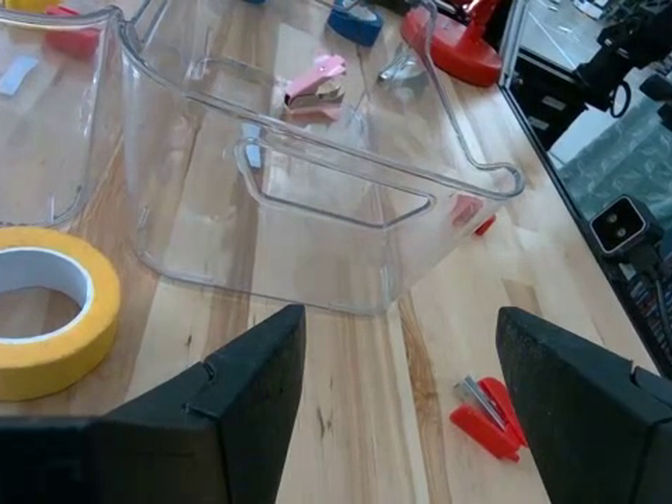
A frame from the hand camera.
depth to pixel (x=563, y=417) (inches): 3
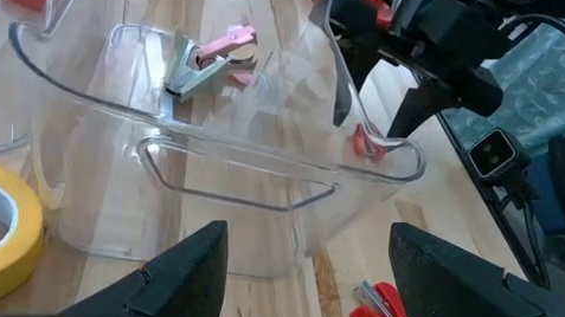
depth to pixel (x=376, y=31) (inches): 13
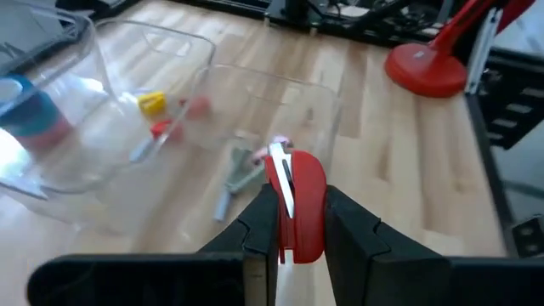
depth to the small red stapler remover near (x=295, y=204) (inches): 4
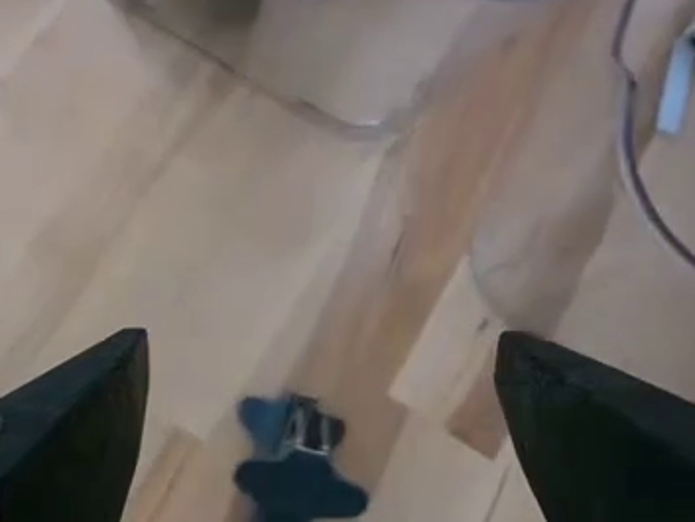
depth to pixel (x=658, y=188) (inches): 12
